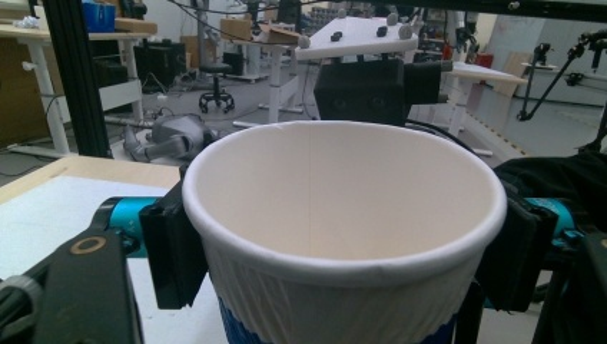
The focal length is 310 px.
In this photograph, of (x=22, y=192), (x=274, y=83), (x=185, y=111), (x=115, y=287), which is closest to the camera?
(x=115, y=287)

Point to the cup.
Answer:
[344,215]

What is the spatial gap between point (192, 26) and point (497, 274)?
4648 mm

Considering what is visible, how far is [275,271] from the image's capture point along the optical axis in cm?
5.3

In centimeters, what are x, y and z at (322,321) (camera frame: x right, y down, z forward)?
(0.4, 2.8, 5.7)

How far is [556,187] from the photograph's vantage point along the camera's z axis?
27.5cm

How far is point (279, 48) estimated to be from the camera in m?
2.516

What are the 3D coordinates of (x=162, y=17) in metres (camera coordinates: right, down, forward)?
(-1.695, -1.847, 3.703)

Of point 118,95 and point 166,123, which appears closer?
point 166,123

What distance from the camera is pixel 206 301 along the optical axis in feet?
0.994

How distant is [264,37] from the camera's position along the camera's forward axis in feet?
8.146

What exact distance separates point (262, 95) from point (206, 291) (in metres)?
3.826

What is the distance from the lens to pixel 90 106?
1149 millimetres

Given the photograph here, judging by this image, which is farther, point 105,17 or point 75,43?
point 105,17

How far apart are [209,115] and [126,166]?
2.577 meters

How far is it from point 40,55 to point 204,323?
82.46 inches

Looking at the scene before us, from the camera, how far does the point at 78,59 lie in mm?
1068

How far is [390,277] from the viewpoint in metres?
0.051
